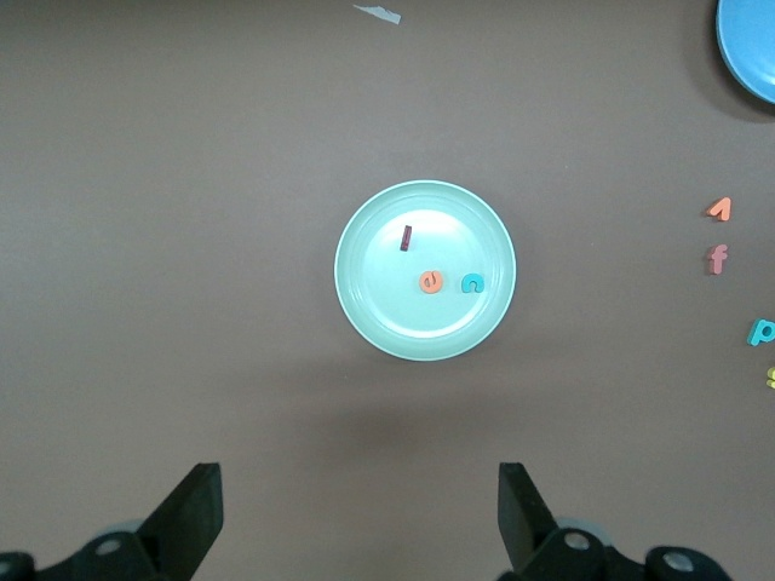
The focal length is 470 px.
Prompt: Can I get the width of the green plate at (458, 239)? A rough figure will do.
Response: 20 cm

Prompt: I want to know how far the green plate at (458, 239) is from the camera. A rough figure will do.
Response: 53 cm

